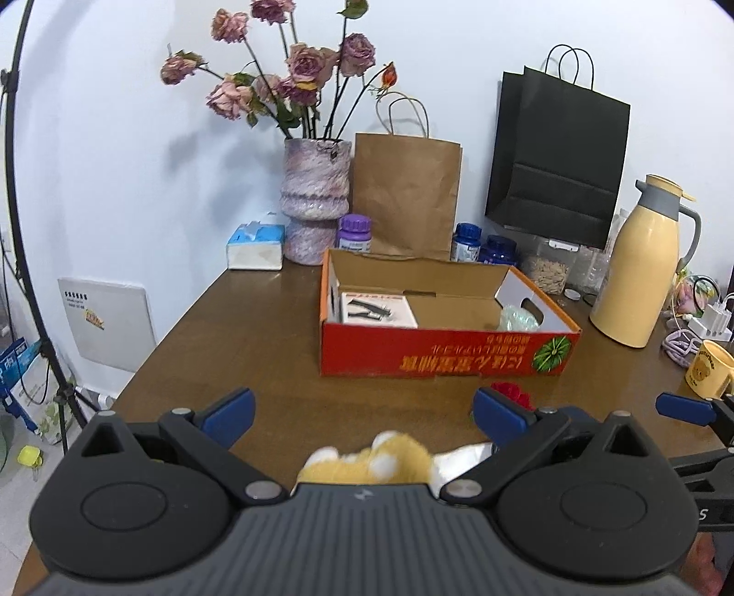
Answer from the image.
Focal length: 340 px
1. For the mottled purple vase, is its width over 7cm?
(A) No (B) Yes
B
